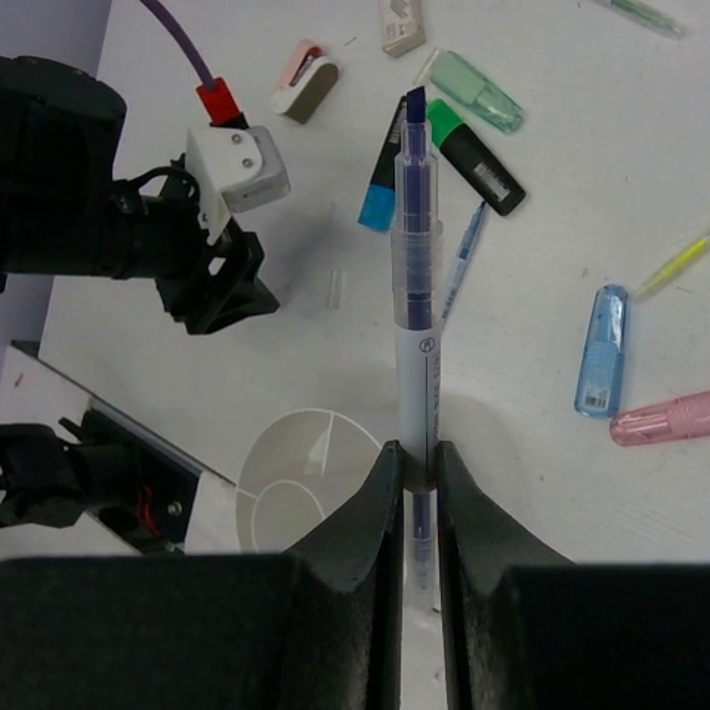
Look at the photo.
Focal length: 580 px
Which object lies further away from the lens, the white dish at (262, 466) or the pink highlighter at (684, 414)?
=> The white dish.
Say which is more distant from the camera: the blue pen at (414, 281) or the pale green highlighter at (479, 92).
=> The pale green highlighter.
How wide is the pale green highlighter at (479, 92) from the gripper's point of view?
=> About 2.5 centimetres.
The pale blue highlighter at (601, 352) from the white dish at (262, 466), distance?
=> About 25.1 centimetres.
